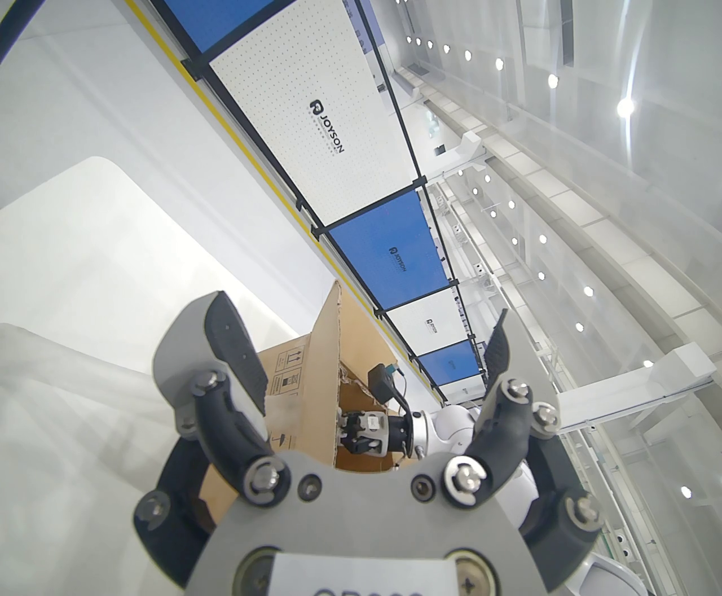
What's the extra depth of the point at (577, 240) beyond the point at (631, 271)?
1.30 m.
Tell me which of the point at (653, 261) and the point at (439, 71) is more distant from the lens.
The point at (439, 71).
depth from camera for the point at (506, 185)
8.55 m.
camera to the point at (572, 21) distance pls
5.64 m.
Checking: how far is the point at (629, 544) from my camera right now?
5.76 m.
